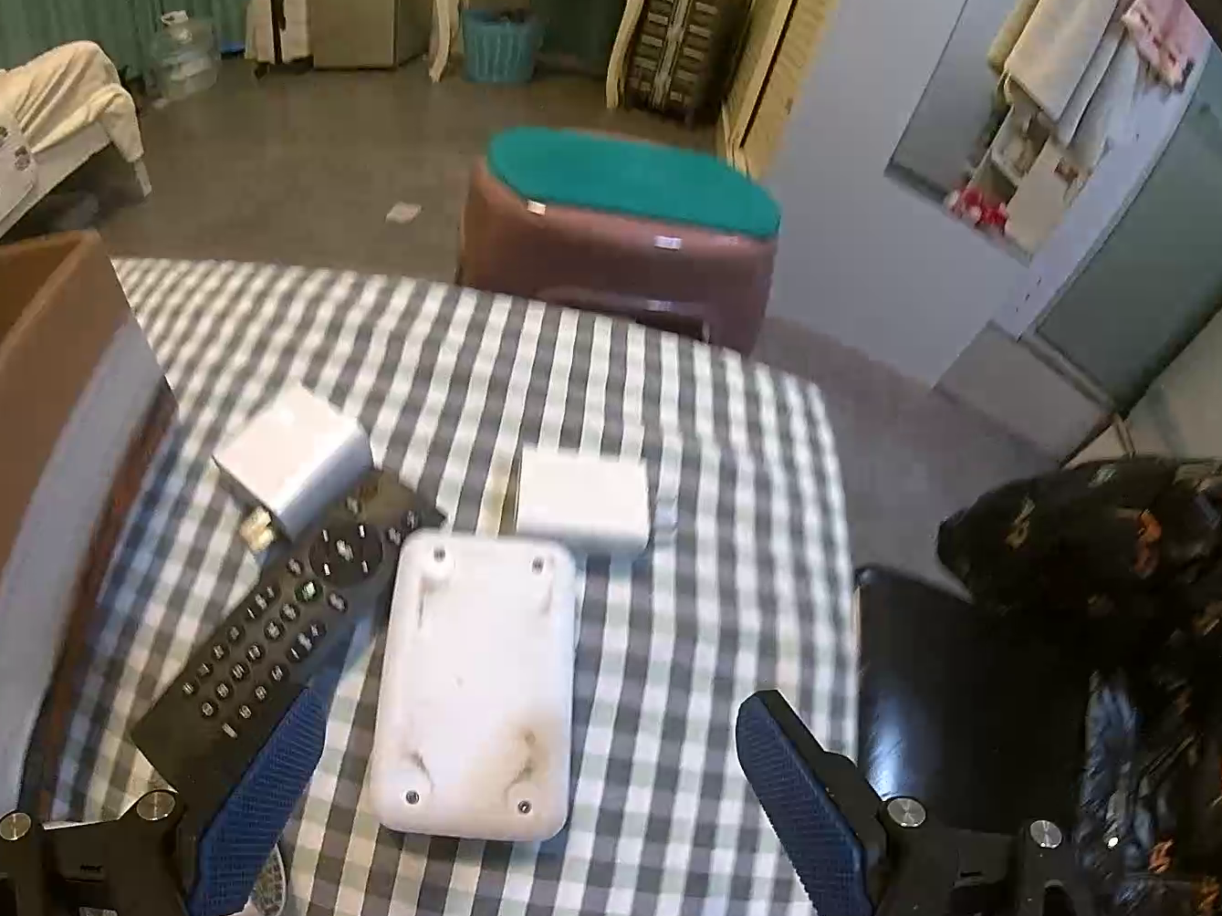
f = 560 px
1. If a pan meant to centre the black remote went the right way but far too far, which edge of the view would the black remote drift toward, right or left?
right
2. Want the black remote closer to the image centre? Push it from which side, left or right?
left
